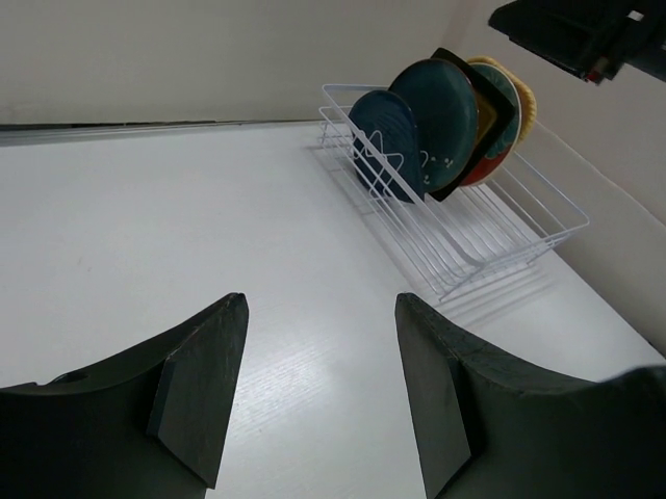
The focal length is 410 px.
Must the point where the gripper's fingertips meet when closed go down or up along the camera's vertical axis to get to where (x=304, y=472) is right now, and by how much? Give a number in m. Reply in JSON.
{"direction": "down", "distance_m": 0.192}

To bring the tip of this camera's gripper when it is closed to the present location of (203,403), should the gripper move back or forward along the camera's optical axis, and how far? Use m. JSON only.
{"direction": "back", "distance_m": 0.049}

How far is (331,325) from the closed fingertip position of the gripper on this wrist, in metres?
0.36

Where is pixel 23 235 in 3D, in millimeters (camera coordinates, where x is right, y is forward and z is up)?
(-354, 456, 23)

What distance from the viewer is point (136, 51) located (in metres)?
0.58

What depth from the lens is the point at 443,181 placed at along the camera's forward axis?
66.5 centimetres

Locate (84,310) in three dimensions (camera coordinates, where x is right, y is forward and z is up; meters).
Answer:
(-0.263, 0.423, -0.058)

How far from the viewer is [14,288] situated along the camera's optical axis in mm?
415

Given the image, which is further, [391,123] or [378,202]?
[378,202]

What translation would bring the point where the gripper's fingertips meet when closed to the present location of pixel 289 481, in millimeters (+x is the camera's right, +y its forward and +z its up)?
(-37, 228, -196)

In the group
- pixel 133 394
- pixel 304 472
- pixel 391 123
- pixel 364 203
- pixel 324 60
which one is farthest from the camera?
pixel 324 60

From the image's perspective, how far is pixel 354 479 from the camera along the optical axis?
1.302ft

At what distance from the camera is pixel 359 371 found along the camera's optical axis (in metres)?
0.48

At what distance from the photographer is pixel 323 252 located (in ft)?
1.92

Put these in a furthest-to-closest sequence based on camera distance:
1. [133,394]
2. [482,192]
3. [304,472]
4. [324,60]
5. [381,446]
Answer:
1. [482,192]
2. [324,60]
3. [381,446]
4. [304,472]
5. [133,394]

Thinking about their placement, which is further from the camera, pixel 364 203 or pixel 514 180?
pixel 514 180

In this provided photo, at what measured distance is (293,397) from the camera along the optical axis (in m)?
0.43

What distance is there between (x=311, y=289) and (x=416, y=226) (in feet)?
0.75

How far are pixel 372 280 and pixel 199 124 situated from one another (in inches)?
16.07

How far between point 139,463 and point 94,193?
1.794 ft

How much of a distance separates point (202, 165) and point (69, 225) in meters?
0.21

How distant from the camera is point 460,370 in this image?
7.7 centimetres

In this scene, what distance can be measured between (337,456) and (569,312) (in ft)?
1.58

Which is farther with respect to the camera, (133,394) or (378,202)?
(378,202)

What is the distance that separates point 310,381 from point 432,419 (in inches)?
14.58

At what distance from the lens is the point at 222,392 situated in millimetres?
117

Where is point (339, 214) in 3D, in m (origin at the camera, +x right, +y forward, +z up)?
(0.006, 0.651, 0.065)
